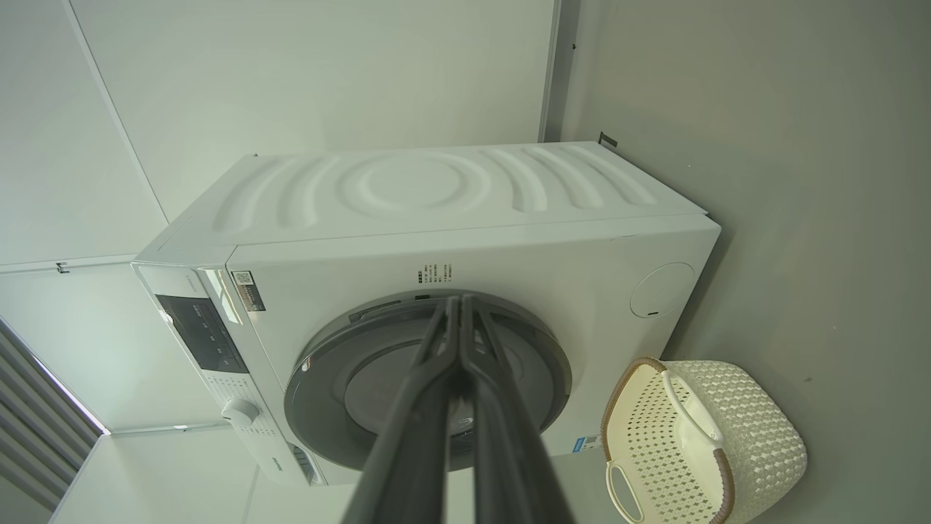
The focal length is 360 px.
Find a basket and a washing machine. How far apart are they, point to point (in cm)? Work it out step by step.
Basket: pixel (700, 435), depth ≈ 42.0 cm
Washing machine: pixel (302, 270), depth ≈ 44.3 cm
Gap in the image plane ≈ 51.7 cm
Depth gap = 44.3 - 42.0 = 2.3 cm
Straight-line distance = sqrt(gap in the image plane^2 + depth gap^2) = sqrt(51.7^2 + 2.3^2) = 51.8 cm
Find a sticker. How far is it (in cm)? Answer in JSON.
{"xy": [244, 281], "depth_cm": 44.1}
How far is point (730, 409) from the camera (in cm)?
44.9
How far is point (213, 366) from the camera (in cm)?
53.2
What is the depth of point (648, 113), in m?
0.709
